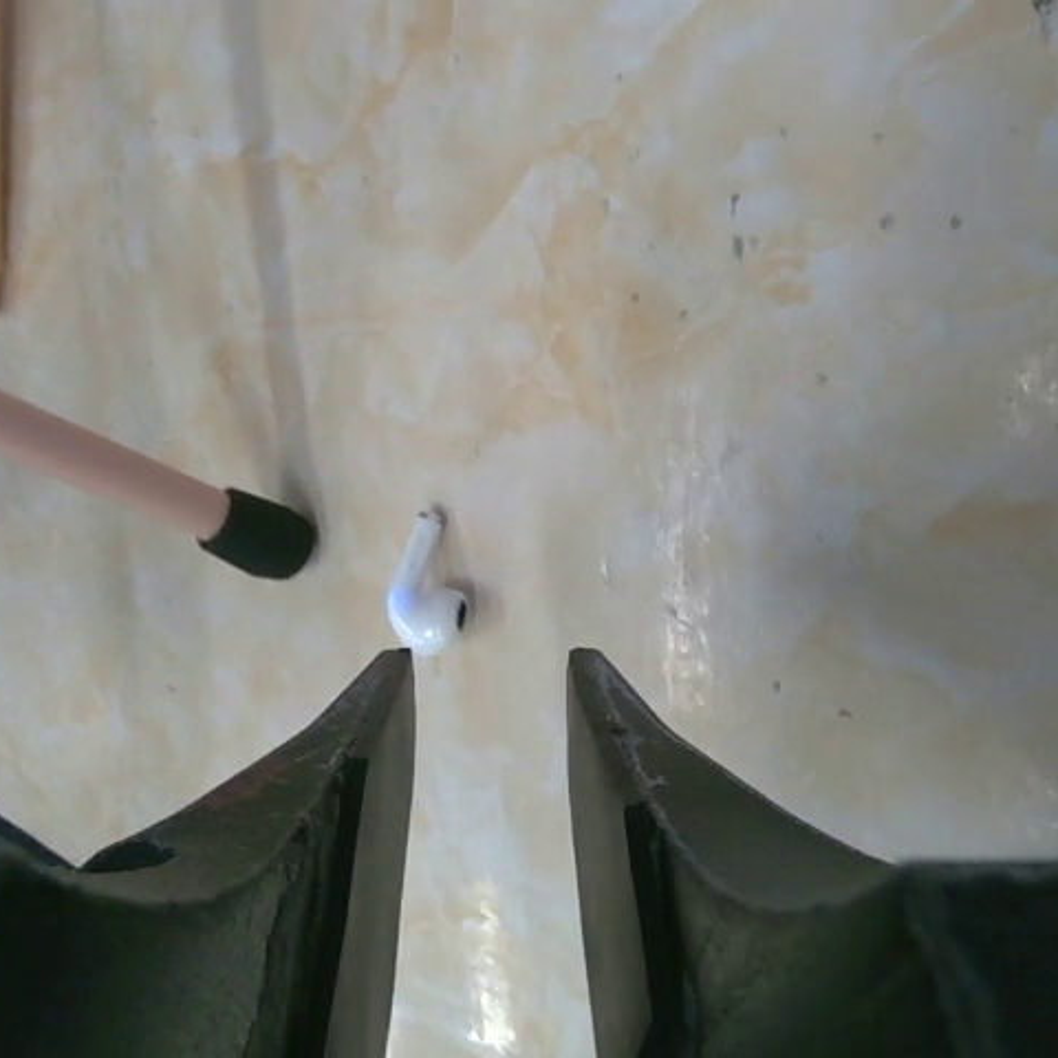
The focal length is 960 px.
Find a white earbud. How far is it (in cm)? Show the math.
Location: (428, 611)
Edge pixels: (408, 544), (440, 649)
Size in the image = √((440 − 408)² + (649 − 544)²) = 110 px
True size ≈ 2.6 cm
Distance from the camera = focal length × true size ÷ size in the image = 960 × 2.6 ÷ 110 = 22.7 cm
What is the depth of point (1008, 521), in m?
0.14
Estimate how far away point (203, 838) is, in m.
0.08
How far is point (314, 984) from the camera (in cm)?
6.8
